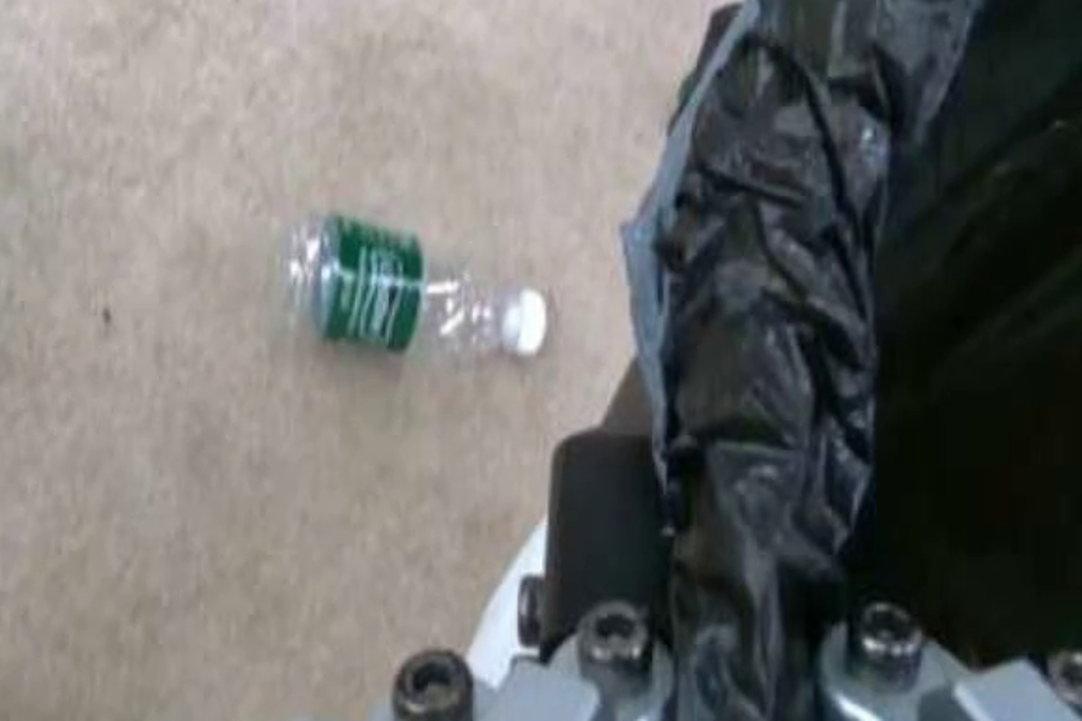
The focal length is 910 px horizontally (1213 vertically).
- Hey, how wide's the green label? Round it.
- I'd say 5 cm.
